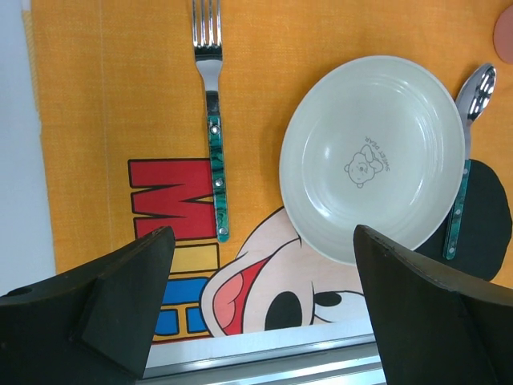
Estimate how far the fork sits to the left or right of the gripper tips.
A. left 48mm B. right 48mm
A. left 48mm
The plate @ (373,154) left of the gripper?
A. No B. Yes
A. No
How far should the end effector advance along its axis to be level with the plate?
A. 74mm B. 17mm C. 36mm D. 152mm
D. 152mm
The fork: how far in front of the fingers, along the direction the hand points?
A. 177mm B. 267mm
A. 177mm
